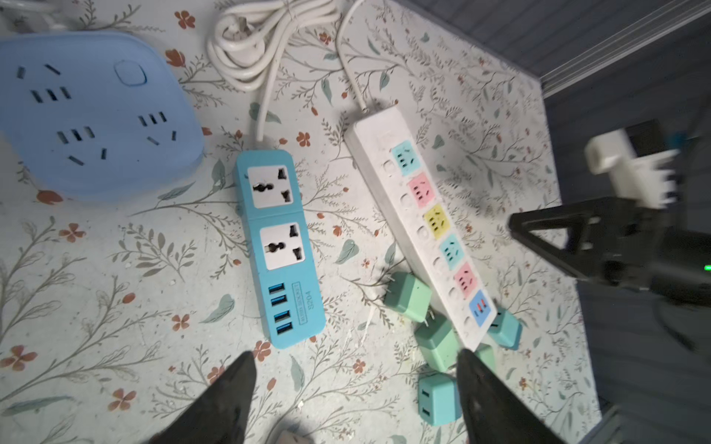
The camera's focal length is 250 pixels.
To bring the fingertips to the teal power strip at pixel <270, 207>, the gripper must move 7.1 centimeters left, 0.2 centimeters up and 13.8 centimeters forward.
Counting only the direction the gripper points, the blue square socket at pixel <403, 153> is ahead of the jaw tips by 24.3 centimeters.
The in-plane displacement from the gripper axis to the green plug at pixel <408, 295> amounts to 6.2 centimeters right and 10.6 centimeters down.
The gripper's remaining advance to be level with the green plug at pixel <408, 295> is 15.4 centimeters.
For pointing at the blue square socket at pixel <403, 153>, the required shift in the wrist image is up.
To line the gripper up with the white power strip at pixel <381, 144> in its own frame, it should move 3.3 centimeters right and 3.4 centimeters up.
